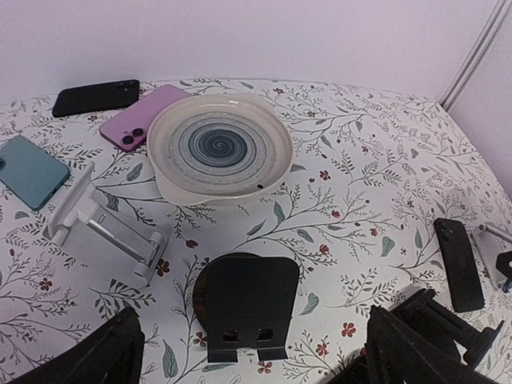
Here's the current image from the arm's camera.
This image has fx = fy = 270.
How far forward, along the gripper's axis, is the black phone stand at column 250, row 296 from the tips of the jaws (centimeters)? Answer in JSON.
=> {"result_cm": 7.5}
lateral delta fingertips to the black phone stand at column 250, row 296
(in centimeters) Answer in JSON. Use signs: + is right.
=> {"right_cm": -0.3}
